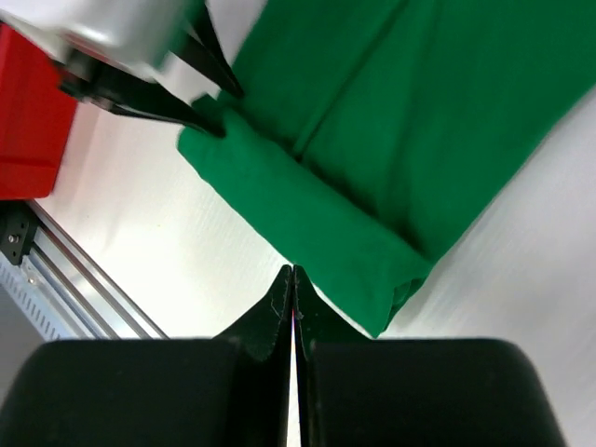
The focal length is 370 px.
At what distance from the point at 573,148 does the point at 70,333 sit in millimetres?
469

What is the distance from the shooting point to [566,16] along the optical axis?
0.182 m

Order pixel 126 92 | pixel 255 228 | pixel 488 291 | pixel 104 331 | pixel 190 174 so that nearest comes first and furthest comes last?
pixel 126 92 < pixel 488 291 < pixel 255 228 < pixel 190 174 < pixel 104 331

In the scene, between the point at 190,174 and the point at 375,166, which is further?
the point at 190,174

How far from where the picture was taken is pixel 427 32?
0.685 feet

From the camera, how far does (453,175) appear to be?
0.209 meters

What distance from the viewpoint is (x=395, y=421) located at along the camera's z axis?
0.030 metres

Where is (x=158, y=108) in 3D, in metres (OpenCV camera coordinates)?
(-0.076, -0.064, 0.201)

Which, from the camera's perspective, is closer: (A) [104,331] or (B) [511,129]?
(B) [511,129]

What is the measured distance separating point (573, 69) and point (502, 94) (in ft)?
0.106

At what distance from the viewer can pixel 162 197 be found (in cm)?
32.4

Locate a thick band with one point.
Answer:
(307, 219)

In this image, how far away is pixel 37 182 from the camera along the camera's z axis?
37.7 cm

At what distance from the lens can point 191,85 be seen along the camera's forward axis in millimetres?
302

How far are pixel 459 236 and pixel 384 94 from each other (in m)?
0.096

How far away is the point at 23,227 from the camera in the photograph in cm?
41.7

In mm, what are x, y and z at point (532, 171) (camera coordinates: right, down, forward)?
(127, -28, 195)

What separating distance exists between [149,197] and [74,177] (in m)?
0.116
